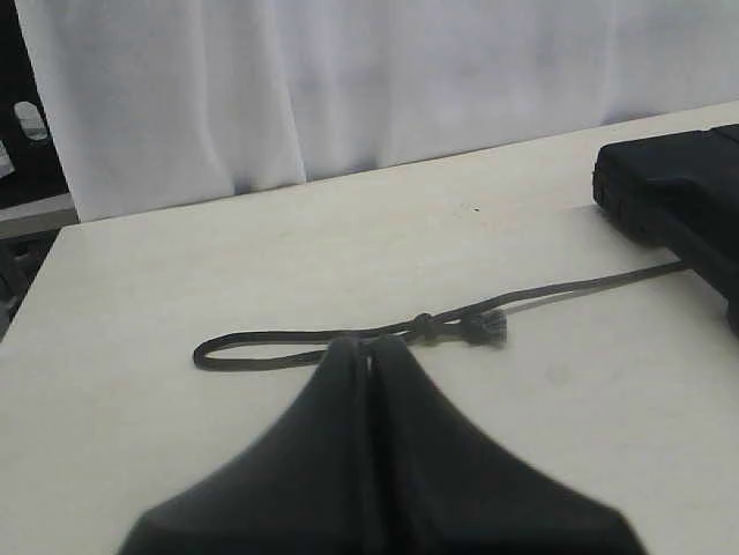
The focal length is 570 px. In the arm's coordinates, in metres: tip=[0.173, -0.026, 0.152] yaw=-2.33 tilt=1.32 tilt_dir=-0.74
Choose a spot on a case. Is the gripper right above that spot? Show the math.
Case: at (682, 191)
Where the gripper would land: below the picture
Error right in the picture ~ 0.227 m
Error up in the picture ~ 0.304 m
Picture right, in the arm's axes = (cos(yaw), sin(yaw)) = (cos(-2.33), sin(-2.33)) = (-0.688, -0.725)
Picture up, in the arm's axes = (-sin(yaw), cos(yaw)) = (0.725, -0.688)
Move = error right * picture right + error up * picture up = 0.227 * (-0.688, -0.725) + 0.304 * (0.725, -0.688) = (0.064, -0.374) m
Goal = tip + move = (0.173, -0.026) + (0.064, -0.374) = (0.237, -0.400) m
Distance to move = sqrt(0.064**2 + (-0.374)**2) = 0.379 m
Lined up (within 0.02 m)? 0.379 >= 0.02, so no
